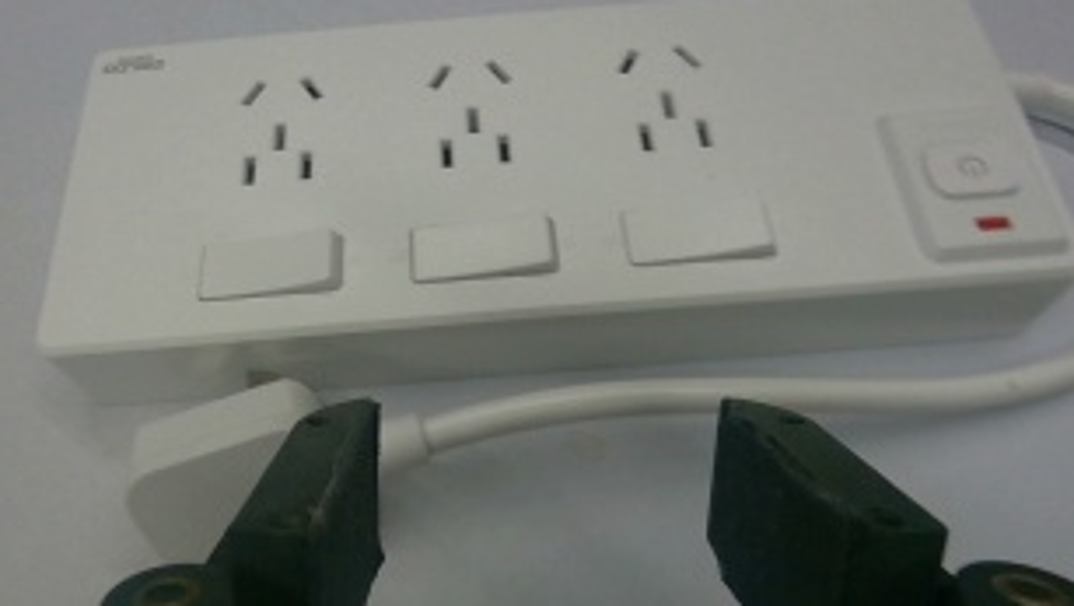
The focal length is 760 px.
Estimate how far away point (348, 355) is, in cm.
16.0
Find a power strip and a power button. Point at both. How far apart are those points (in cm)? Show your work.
Power strip: pixel (676, 180), depth ≈ 16.3 cm
Power button: pixel (967, 166), depth ≈ 15.7 cm
Gap in the image plane ≈ 5.9 cm
Depth gap = 16.3 - 15.7 = 0.6 cm
Total distance = √(gap in the image plane² + depth gap²) = √(5.9² + 0.6²) = 5.9 cm
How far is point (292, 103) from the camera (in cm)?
17.8
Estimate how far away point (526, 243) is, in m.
0.16
